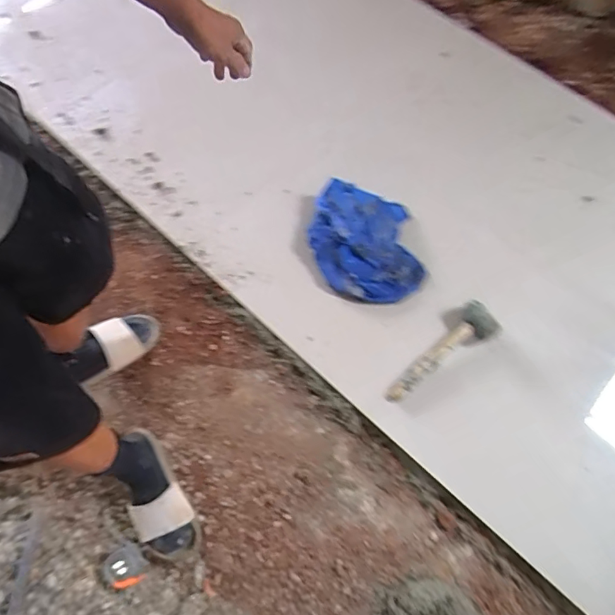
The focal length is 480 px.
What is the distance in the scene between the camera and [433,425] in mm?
1043

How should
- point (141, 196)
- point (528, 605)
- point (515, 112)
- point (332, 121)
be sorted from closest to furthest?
point (528, 605)
point (141, 196)
point (515, 112)
point (332, 121)

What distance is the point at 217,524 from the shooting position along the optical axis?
990 mm

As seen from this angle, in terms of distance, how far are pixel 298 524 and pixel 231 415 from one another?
27.5 cm

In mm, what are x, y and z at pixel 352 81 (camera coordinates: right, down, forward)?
(154, -782, 1673)

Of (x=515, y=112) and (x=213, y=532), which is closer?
(x=213, y=532)

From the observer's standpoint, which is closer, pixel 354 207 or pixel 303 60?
pixel 354 207

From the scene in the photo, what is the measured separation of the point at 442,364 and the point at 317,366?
0.929 ft

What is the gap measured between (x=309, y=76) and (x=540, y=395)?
1.314m

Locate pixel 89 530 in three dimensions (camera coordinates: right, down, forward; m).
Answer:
(-0.446, 0.455, 0.970)

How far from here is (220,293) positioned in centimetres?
118.3

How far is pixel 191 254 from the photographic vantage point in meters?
1.203

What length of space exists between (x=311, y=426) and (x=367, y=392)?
5.80 inches

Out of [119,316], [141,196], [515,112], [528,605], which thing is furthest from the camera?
[515,112]

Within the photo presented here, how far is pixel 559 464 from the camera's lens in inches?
41.05

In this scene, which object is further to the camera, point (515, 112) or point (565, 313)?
point (515, 112)

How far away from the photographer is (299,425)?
108.3 centimetres

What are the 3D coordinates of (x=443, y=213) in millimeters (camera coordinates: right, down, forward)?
(418, -291, 1502)

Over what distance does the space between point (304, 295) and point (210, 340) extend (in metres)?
0.254

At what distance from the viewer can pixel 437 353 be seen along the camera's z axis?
1.123 meters

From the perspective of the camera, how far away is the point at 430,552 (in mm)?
983

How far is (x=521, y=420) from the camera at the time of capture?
42.72 inches

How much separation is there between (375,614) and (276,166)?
113.6 cm
